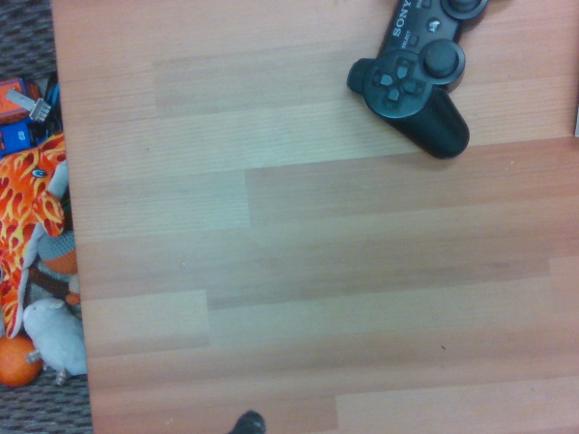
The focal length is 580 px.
Any idea how far the surface at [89, 81] is from the surface at [375, 130] (centimetres)? A rough figure will do. Leave out the unit.
22
If I'm looking through this camera, how far away is the surface at [576, 357] (centimetres)? A rough figure will do. Leave out the unit.
43
Tell me how far into the scene the surface at [89, 81] sits, measured from the camera. Use centimetres. A rough figure will do. Leave out the unit.
44
